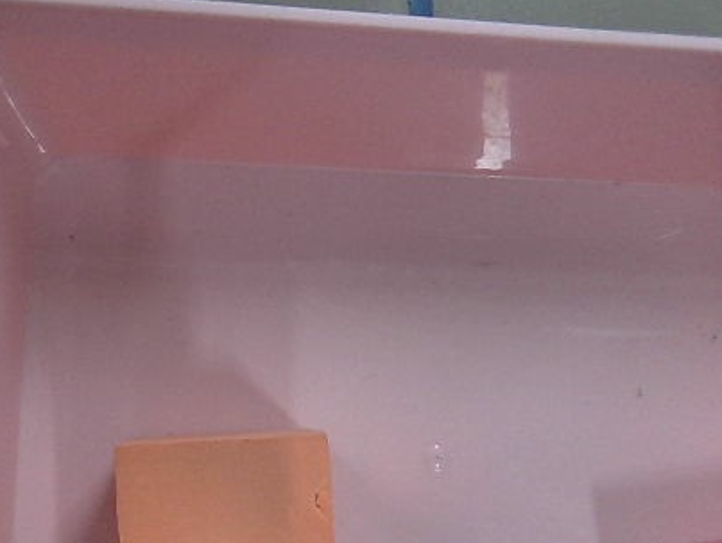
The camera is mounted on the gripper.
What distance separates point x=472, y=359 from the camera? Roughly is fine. approximately 32 centimetres
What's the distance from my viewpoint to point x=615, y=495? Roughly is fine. approximately 33 centimetres
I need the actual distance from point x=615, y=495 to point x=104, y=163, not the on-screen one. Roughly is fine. approximately 23 centimetres
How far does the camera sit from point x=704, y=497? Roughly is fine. approximately 33 centimetres
